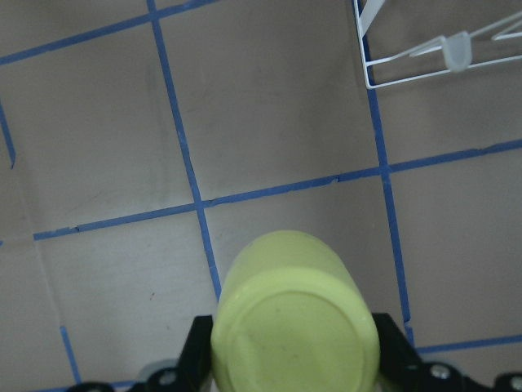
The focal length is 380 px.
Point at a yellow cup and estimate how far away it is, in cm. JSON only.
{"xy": [294, 330], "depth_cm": 13.3}
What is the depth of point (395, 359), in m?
0.12
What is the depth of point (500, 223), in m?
0.45
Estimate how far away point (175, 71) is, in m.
0.47
